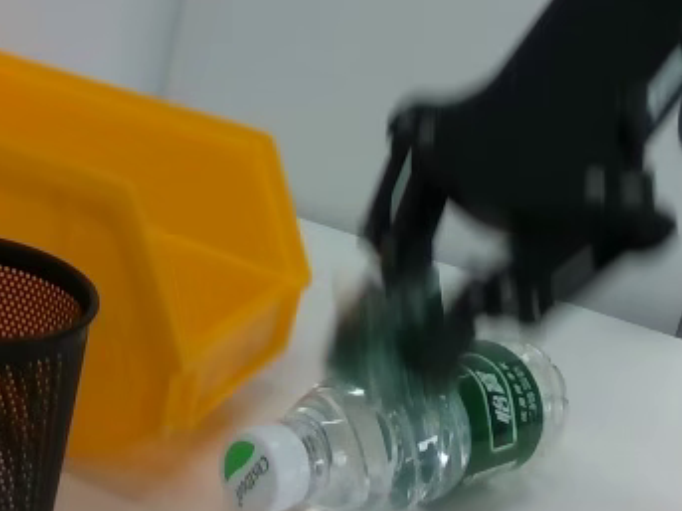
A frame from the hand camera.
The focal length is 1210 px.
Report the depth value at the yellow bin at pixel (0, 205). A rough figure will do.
around 45 centimetres
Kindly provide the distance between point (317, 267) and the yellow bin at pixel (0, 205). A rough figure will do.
around 35 centimetres
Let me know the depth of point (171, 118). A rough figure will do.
around 56 centimetres
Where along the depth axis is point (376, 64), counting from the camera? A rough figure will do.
around 85 centimetres
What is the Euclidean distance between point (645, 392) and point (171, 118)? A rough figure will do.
around 32 centimetres
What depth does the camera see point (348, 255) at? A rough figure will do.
around 81 centimetres
